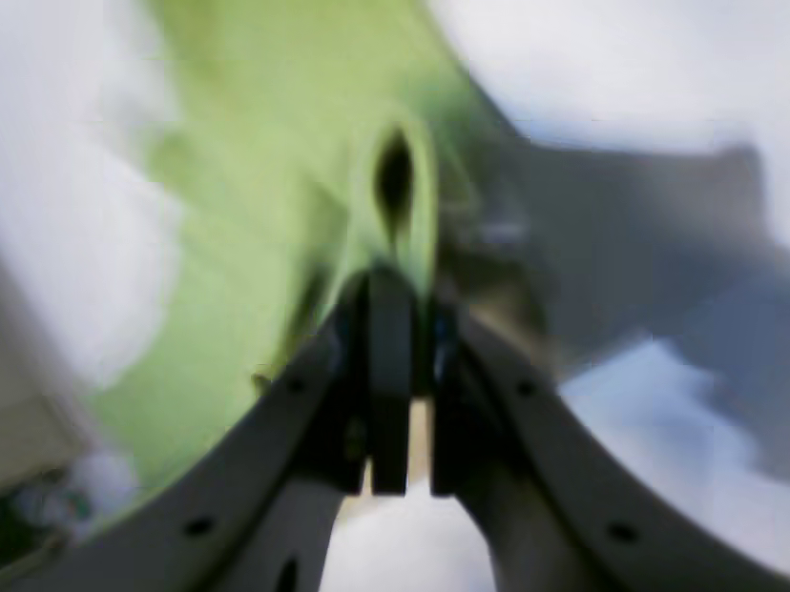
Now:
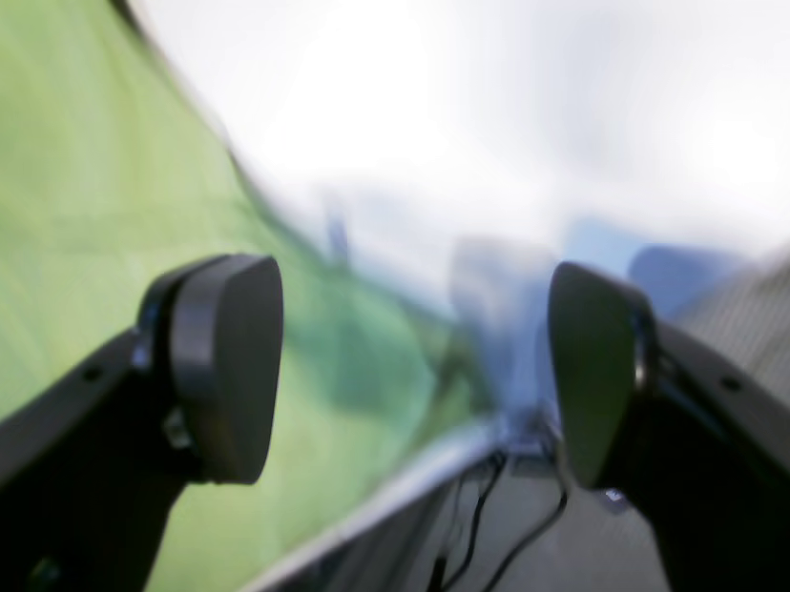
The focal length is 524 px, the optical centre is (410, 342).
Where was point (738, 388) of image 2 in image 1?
on the gripper
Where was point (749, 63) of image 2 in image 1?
out of view
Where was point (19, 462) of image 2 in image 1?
on the gripper
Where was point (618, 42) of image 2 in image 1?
out of view
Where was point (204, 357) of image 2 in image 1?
moved
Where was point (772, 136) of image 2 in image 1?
out of view
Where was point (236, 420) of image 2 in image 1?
on the gripper
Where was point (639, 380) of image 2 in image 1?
on the gripper
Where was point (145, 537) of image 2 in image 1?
on the gripper
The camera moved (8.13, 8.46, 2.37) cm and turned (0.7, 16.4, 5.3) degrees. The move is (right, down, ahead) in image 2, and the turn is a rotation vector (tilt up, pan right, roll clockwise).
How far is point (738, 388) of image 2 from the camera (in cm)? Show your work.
Match in image 1: it moves with the camera, so can't triangulate
Estimated depth ≈ 7.3 cm
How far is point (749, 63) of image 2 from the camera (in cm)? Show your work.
Match in image 1: out of view, so can't triangulate
Estimated depth ≈ 12.6 cm
